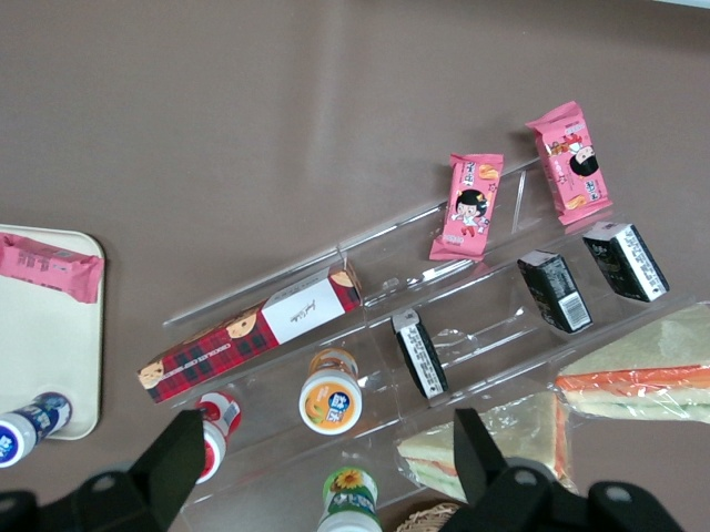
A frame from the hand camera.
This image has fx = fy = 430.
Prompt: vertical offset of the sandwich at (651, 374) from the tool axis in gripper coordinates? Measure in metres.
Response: 0.052 m down

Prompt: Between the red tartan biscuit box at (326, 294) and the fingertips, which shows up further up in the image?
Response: the red tartan biscuit box at (326, 294)

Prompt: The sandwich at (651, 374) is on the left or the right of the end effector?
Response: right

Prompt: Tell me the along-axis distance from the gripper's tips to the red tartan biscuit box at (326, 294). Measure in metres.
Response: 0.263 m

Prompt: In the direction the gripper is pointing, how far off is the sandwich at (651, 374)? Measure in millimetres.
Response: 169 mm

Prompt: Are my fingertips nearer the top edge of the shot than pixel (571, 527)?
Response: yes

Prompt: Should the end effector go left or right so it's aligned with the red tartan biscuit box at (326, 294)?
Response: left

